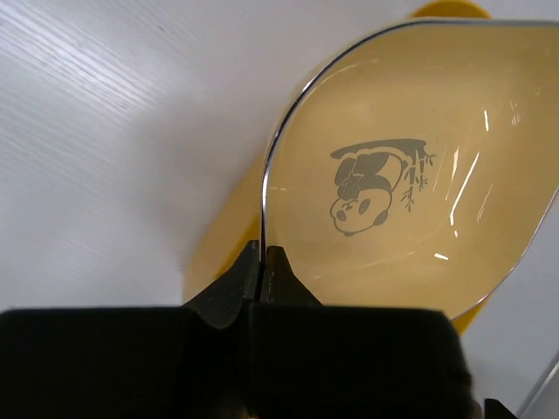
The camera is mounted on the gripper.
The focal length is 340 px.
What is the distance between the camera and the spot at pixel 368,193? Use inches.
7.5
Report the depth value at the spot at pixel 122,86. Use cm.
25.9
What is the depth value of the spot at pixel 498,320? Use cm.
48.6
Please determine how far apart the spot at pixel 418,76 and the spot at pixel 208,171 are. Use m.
0.184
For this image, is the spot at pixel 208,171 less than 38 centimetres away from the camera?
yes
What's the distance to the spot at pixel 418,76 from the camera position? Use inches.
6.8
